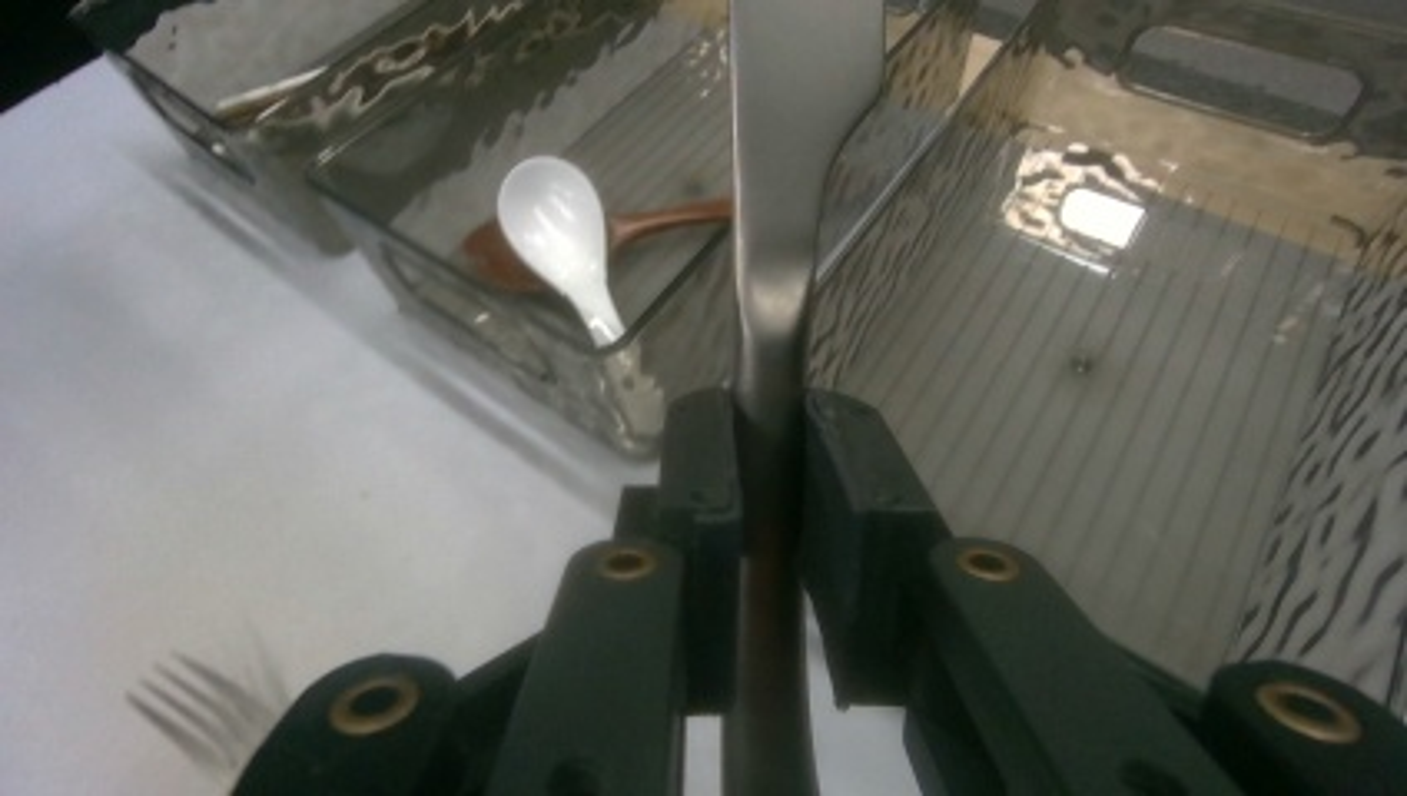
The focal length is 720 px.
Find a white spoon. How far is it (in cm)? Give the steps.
Position in the image: (549, 203)
Edge pixels: (533, 269), (604, 233)
Size in the image = √((604 − 533)² + (269 − 233)²) = 80 px
Real size ≈ 3.4 cm
Distance = focal length × real size / size in the image = 720 × 3.4 / 80 = 30.6 cm
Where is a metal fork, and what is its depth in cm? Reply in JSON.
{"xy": [214, 711], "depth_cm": 24.0}
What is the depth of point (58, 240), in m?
0.373
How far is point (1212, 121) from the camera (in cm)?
30.3
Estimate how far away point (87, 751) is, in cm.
23.8
